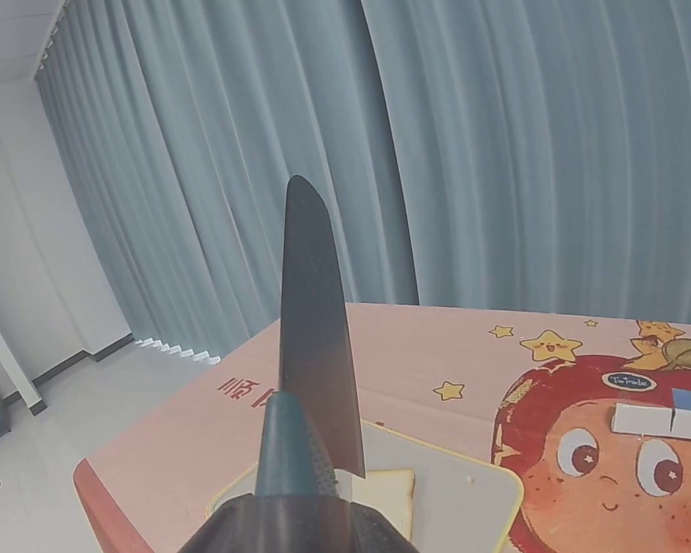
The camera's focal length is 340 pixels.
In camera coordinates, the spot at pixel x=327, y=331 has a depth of 0.4 feet.
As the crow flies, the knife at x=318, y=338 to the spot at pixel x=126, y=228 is 8.8 feet.
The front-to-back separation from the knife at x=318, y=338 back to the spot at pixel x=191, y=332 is 7.1 feet.
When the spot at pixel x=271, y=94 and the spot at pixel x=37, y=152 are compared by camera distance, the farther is the spot at pixel x=37, y=152.
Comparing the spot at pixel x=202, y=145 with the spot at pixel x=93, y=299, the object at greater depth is the spot at pixel x=93, y=299.
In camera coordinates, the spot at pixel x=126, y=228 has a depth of 7.3 feet.
